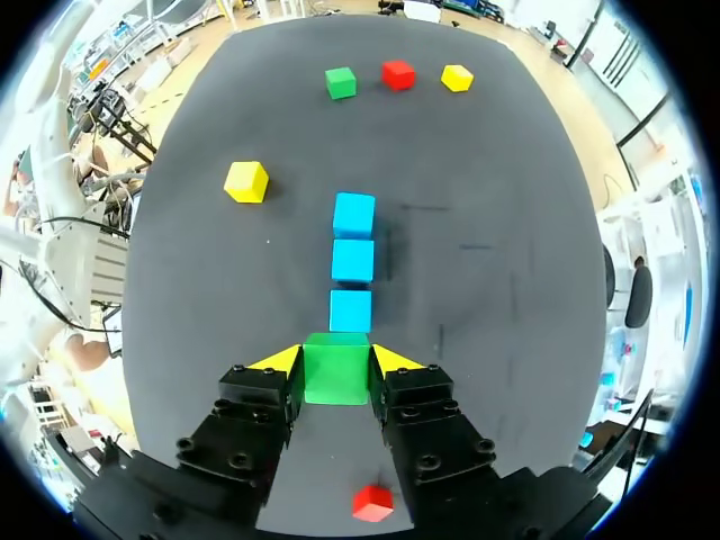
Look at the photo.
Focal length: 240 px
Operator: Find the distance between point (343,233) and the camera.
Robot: 186 mm
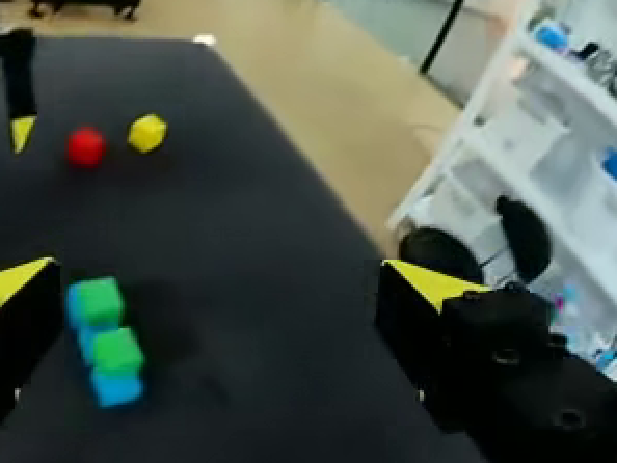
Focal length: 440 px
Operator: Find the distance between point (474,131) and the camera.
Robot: 1525 mm
